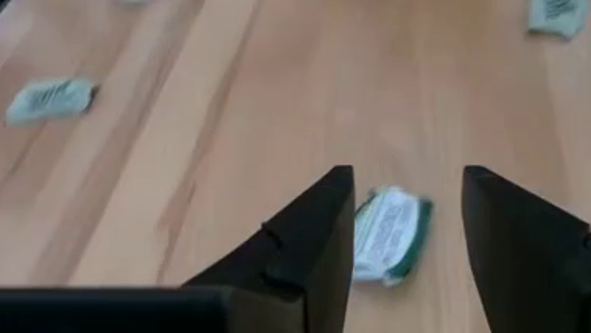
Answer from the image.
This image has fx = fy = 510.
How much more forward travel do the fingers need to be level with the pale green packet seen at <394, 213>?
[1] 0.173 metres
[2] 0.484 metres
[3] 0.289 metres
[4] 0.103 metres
4
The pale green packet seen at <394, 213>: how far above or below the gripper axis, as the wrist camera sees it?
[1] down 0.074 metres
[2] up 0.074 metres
1
